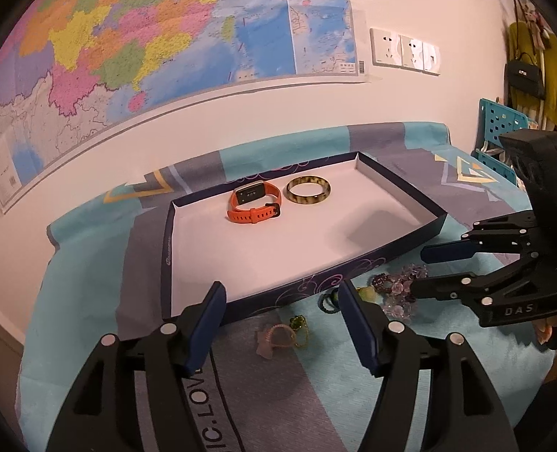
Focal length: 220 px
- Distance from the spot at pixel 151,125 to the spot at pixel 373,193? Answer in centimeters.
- approx. 36.8 centimeters
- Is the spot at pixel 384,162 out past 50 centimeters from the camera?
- no
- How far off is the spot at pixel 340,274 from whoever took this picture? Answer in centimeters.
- approx. 17.5 centimeters
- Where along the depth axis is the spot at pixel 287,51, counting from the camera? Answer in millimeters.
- approx. 295 millimeters
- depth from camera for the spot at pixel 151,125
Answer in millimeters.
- approx. 301 millimeters
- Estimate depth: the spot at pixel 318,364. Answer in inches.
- approx. 5.4 inches
